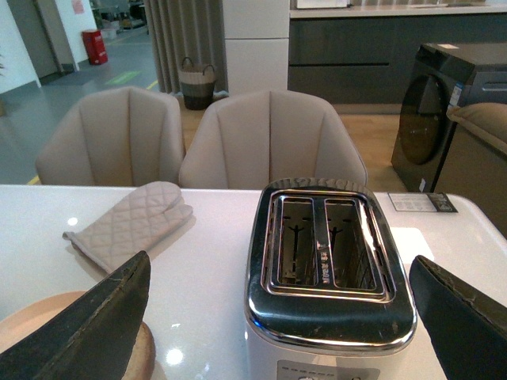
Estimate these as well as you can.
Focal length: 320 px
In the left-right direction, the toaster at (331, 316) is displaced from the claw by 2.2 in to the right.
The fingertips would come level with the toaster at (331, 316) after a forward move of 3.8 in.
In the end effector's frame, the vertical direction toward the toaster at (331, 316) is down.
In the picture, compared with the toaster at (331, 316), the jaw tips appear higher.
